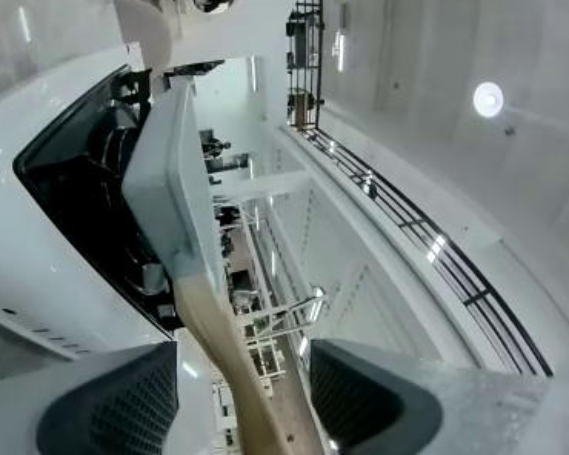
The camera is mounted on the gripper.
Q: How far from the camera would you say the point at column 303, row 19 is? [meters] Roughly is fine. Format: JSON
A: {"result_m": 4.07}
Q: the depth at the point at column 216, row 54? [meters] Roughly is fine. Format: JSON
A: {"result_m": 2.95}
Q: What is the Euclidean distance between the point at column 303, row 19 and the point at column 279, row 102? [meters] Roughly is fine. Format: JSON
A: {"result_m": 1.95}
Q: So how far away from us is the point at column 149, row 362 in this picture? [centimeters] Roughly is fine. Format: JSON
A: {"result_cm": 7}
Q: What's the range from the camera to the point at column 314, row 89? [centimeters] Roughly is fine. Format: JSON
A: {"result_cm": 518}
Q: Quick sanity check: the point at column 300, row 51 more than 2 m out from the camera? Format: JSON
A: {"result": true}
